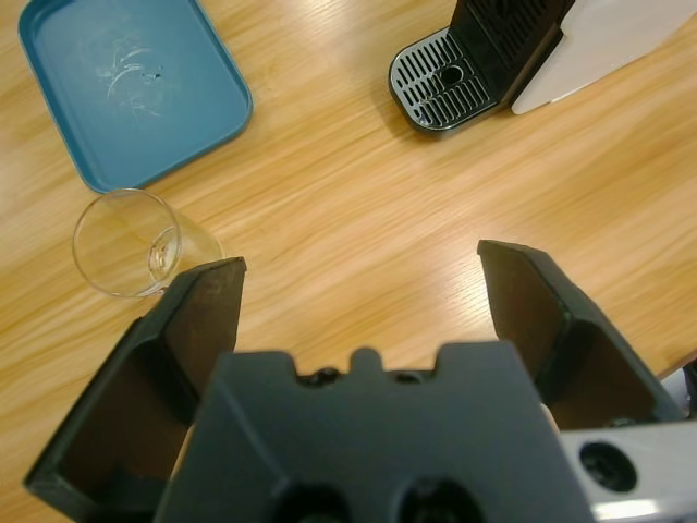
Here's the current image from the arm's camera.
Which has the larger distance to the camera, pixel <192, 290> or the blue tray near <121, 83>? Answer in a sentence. As for pixel <192, 290> and the blue tray near <121, 83>, the farther away is the blue tray near <121, 83>.
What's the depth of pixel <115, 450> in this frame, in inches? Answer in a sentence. Pixel <115, 450> lies at roughly 2.5 in from the camera.
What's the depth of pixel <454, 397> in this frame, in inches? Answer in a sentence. In camera coordinates, pixel <454, 397> has a depth of 2.0 in.
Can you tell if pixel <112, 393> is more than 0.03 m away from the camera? yes
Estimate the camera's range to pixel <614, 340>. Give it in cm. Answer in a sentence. Pixel <614, 340> sits 6.9 cm from the camera.
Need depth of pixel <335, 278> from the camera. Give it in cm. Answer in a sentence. From the lens, pixel <335, 278> is about 29.1 cm away.
